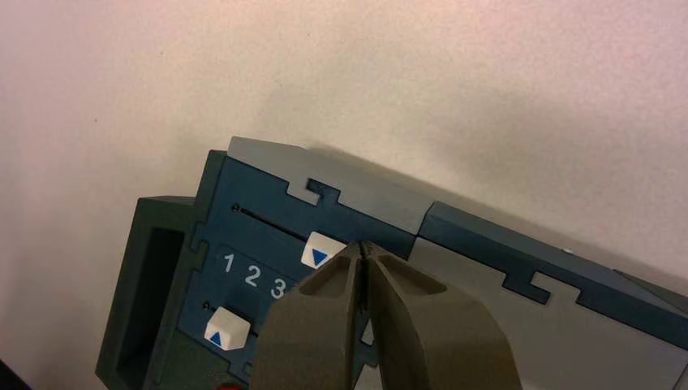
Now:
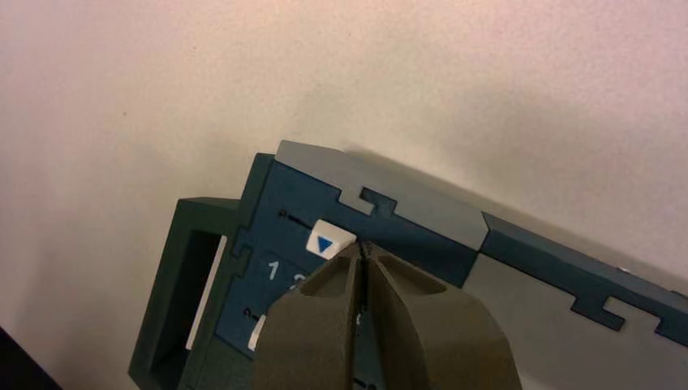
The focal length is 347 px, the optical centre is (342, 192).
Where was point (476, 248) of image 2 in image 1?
[414, 232]
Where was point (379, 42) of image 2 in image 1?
[336, 42]
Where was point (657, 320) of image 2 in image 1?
[577, 291]
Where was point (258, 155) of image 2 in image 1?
[211, 152]
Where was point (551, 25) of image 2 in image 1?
[495, 21]
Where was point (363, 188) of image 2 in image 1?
[309, 180]
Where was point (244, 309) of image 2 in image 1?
[203, 303]
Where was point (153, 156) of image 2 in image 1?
[124, 160]
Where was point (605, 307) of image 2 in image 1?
[532, 282]
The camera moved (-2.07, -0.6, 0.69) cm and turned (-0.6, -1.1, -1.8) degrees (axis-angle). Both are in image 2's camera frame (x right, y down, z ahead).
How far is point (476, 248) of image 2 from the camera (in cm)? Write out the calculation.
Same point in image 1: (414, 232)
Lens distortion: small
Without the rotation = (414, 232) rotated by (0.6, 1.1, 1.8) degrees = (420, 231)
Parallax in x = 420 - 476 = -56 px
Pixels from centre = 420 - 342 = 78 px
Depth = (focal length · move right - pixels from centre · move ahead) / parallax = (347 · (-2.07) - 78 · 0.69) / (-56) = (-718.29 - 53.82) / (-56) = -772.11 / (-56) = 13.8 cm
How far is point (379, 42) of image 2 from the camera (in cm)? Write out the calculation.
Same point in image 1: (336, 42)
Lens distortion: small
Without the rotation = (336, 42) rotated by (0.6, 1.1, 1.8) degrees = (347, 38)
Parallax in x = 347 - 379 = -32 px
Pixels from centre = 347 - 342 = 5 px
Depth = (focal length · move right - pixels from centre · move ahead) / parallax = (347 · (-2.07) - 5 · 0.69) / (-32) = (-718.29 - 3.45) / (-32) = -721.74 / (-32) = 22.6 cm
